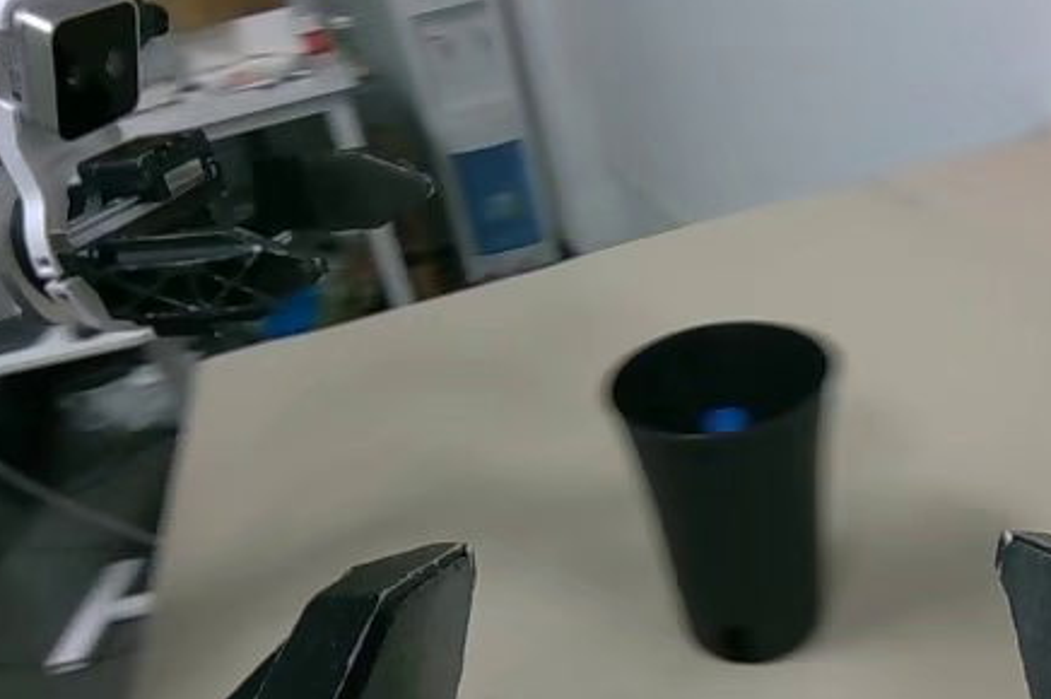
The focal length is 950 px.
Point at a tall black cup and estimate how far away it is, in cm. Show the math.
Position in the image: (717, 403)
Endpoints: (707, 650), (723, 325)
Span in pixels = sqrt((723 - 707)**2 + (650 - 325)**2) = 325 px
Real span ~ 12.3 cm
Distance = focal length * real span / span in pixels = 950 * 12.3 / 325 = 36.0 cm
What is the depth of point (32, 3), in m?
0.303
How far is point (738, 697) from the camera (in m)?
0.347
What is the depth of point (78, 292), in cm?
34.3
